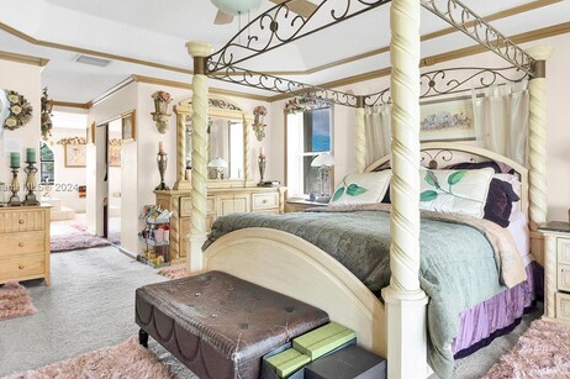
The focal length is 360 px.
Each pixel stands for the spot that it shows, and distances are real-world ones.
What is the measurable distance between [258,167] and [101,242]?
2.87 meters

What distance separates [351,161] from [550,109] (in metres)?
2.25

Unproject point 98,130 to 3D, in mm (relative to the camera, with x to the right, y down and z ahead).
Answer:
(-3154, -1011, 6507)

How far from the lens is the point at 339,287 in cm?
180

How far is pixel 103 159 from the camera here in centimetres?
676

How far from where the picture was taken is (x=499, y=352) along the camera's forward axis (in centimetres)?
220

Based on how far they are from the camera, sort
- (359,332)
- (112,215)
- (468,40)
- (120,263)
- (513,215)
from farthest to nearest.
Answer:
(112,215), (120,263), (468,40), (513,215), (359,332)

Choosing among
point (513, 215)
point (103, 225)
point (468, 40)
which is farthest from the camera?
point (103, 225)

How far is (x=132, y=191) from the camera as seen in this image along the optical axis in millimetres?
5173

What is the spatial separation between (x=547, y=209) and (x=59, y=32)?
15.6 ft

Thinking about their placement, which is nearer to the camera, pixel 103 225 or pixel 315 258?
pixel 315 258

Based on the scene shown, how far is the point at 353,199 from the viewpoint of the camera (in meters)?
3.46

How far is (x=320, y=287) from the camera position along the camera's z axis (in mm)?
1908

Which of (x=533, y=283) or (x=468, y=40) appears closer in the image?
(x=533, y=283)

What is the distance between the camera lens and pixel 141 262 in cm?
493

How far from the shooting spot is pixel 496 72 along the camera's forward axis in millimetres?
3219

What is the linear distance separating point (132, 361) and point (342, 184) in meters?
2.37

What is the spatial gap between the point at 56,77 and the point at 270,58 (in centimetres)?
284

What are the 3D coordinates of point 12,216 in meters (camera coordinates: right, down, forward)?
(-2.67, 0.27, 3.85)

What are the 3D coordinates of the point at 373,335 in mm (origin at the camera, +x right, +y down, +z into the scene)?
(410, 669, 1651)

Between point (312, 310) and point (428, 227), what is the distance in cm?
94

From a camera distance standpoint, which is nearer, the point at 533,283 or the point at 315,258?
the point at 315,258

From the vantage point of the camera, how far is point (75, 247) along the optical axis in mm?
5863
